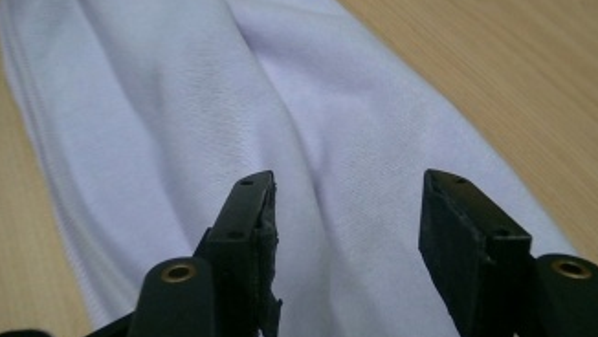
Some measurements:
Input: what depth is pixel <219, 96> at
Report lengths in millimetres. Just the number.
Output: 201
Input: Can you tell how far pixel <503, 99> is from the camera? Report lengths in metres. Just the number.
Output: 0.230
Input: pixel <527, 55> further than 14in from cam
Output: nope
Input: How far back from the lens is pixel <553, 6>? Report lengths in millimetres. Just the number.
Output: 273
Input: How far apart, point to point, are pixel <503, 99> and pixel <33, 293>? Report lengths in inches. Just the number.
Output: 10.3
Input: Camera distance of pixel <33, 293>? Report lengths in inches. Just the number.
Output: 7.0
